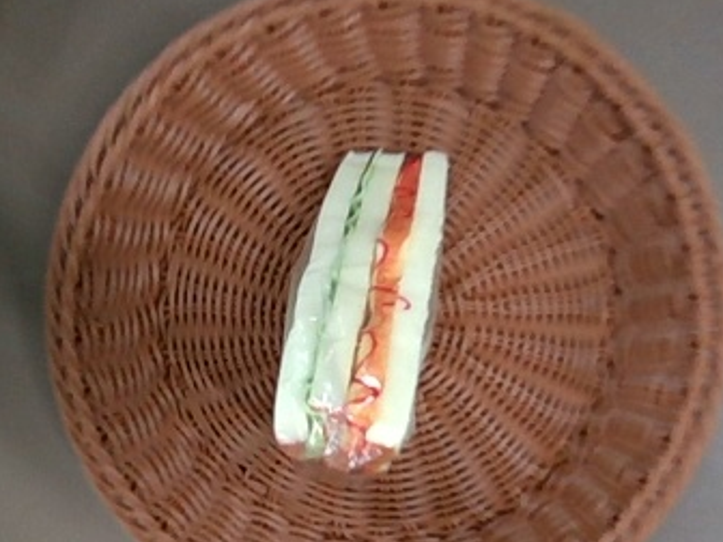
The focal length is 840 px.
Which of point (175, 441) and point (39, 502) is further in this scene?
point (39, 502)

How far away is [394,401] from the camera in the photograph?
294mm

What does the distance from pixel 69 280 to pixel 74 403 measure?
0.054 meters

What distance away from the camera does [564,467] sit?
392mm

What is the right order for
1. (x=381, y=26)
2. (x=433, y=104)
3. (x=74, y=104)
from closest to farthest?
(x=381, y=26), (x=433, y=104), (x=74, y=104)

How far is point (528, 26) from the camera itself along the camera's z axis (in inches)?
13.75

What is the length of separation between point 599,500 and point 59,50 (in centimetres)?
33.3

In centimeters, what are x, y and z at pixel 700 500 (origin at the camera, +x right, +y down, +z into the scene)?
(16.7, 11.3, 40.0)

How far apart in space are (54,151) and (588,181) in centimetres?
25.7

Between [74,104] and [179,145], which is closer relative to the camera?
[179,145]

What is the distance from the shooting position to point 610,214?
0.383m

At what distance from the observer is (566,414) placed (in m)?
0.393

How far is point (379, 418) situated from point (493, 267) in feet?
0.408

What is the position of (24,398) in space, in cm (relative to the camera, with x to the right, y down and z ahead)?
(-17.3, 6.6, 42.3)

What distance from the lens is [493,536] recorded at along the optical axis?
389 mm

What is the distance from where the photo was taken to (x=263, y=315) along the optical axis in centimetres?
40.0

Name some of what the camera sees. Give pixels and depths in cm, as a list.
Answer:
- basket (575, 377): 39.1 cm
- sandwich (362, 310): 31.5 cm

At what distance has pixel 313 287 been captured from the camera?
325mm
